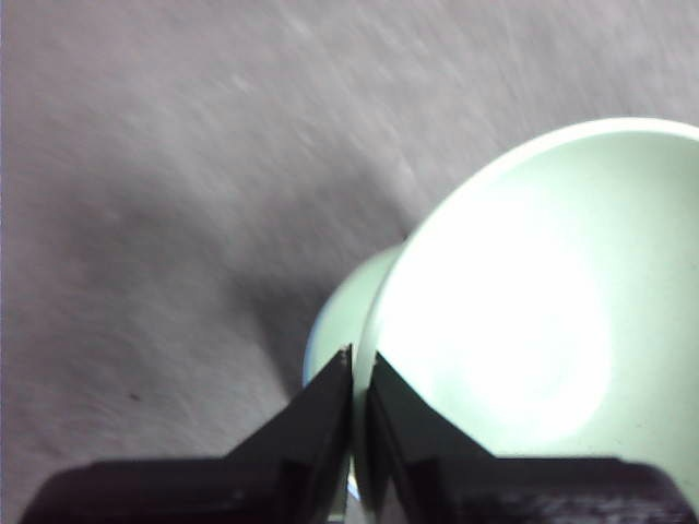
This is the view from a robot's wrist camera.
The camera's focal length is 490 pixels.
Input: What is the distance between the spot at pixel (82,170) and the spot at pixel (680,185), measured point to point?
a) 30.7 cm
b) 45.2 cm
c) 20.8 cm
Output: a
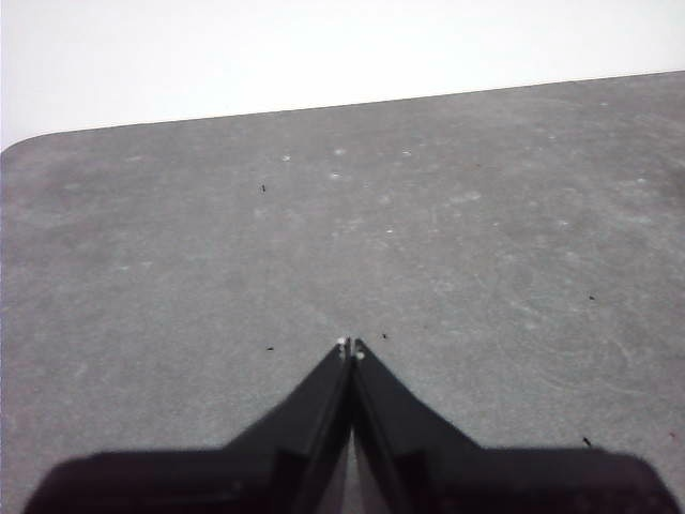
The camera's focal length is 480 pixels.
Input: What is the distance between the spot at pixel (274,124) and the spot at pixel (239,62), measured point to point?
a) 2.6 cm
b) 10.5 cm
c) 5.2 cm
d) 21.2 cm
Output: b
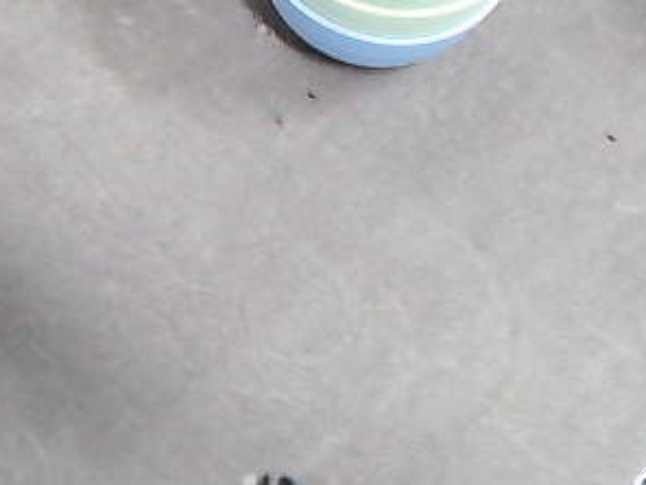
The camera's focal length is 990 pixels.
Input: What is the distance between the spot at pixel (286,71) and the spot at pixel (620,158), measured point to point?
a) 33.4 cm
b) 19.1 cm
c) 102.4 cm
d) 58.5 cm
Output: b
